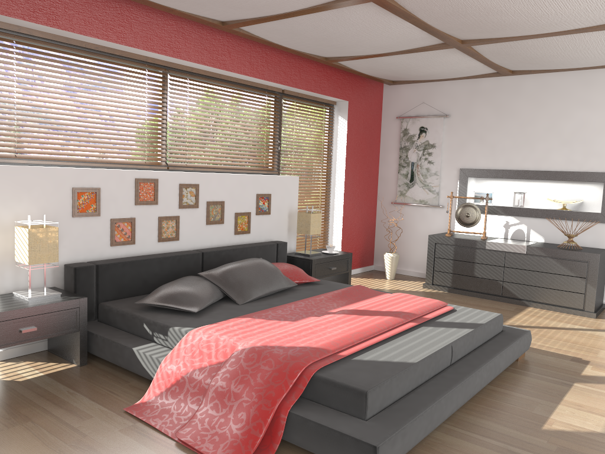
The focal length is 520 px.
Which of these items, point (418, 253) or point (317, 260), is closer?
point (317, 260)

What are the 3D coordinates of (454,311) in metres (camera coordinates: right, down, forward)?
(1.06, 0.59, 3.67)

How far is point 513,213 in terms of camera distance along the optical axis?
19.1 feet

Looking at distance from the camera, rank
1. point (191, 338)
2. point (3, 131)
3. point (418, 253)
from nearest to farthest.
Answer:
point (191, 338)
point (3, 131)
point (418, 253)

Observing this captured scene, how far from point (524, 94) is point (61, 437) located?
17.7 ft

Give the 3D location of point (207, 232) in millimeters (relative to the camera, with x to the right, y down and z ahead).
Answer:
(-817, 43, 4485)

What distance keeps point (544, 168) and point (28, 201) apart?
493cm

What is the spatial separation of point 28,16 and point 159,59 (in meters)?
1.12

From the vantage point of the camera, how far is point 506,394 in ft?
9.98

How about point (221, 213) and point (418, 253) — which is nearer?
point (221, 213)

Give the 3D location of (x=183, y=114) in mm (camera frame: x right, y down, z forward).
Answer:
(-1043, -986, 4590)

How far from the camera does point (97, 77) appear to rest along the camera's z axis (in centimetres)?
393

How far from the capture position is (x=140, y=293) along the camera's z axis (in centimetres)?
379

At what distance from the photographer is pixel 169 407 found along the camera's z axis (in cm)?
259

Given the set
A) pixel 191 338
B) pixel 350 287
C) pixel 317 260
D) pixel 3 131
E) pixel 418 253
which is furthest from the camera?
pixel 418 253

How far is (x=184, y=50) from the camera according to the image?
424cm

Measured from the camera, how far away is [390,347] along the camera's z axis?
2830mm

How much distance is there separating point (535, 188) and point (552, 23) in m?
2.64

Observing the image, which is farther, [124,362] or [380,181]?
[380,181]

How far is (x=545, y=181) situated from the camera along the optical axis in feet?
19.2

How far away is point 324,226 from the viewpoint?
20.8 ft

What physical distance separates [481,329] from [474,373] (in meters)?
0.54

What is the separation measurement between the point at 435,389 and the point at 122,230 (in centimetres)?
246
